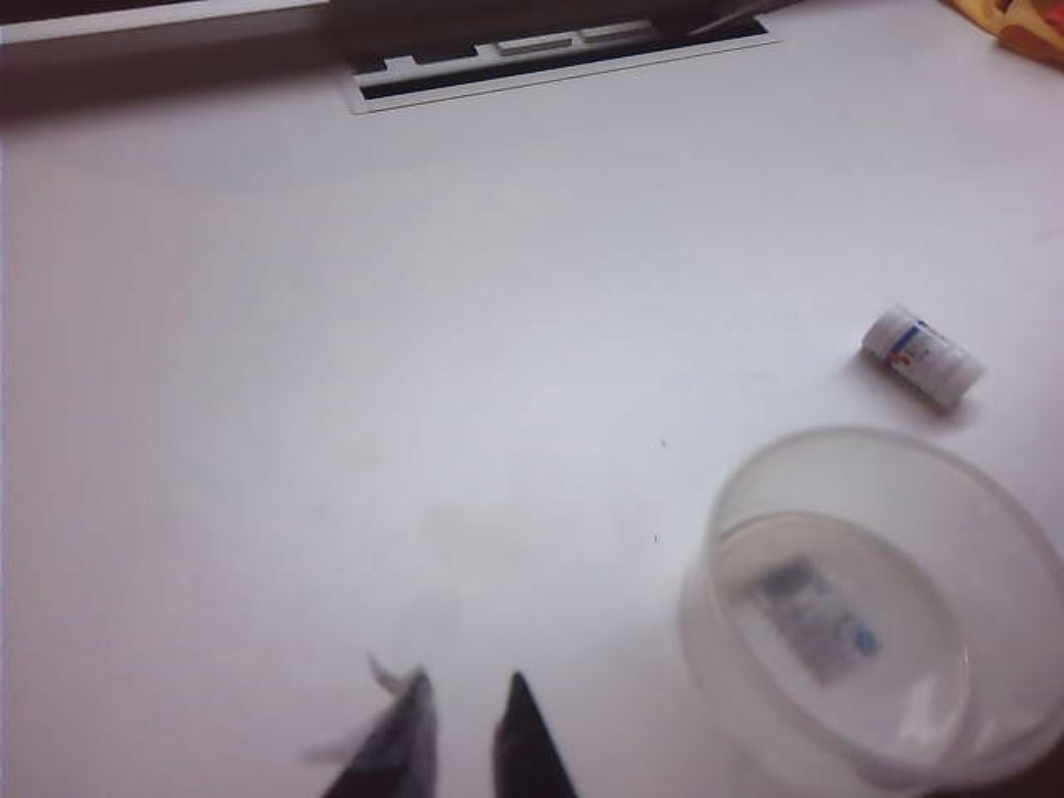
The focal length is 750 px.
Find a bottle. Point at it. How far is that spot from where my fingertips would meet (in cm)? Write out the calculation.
Where the fingertips would meet: pixel (472, 703), depth ≈ 9.5 cm
Bottle: pixel (903, 341), depth ≈ 45.7 cm
Forward = object depth − fingertip depth = 45.7 − 9.5 = 36.2 cm
Right of the fingertips ≈ 22.5 cm
Down from the fingertips ≈ -7.4 cm
Straight-line distance = √(forward² + right² + down²) = √(36.2² + 22.5² + (-7.4)²) = 43.3 cm
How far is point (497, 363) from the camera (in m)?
0.453
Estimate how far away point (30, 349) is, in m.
0.429
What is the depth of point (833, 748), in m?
0.342
